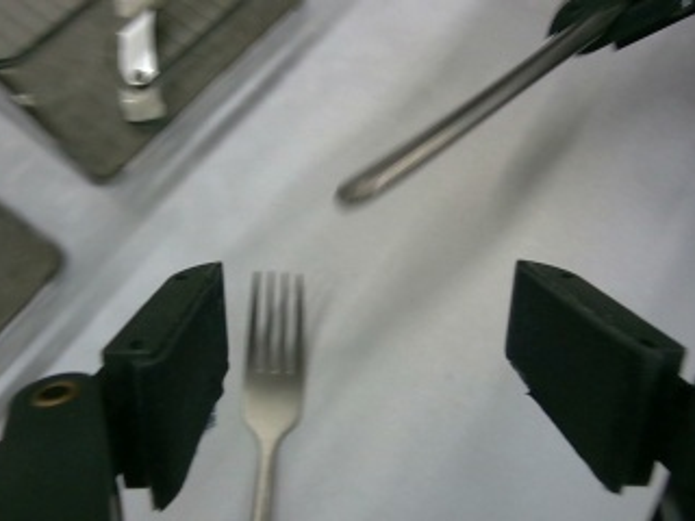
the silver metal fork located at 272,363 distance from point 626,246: 16.5 centimetres
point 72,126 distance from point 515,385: 19.8 centimetres
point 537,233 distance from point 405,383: 9.1 centimetres
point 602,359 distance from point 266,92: 20.0 centimetres
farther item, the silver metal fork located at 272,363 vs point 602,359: The silver metal fork located at 272,363
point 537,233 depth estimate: 21.5 centimetres
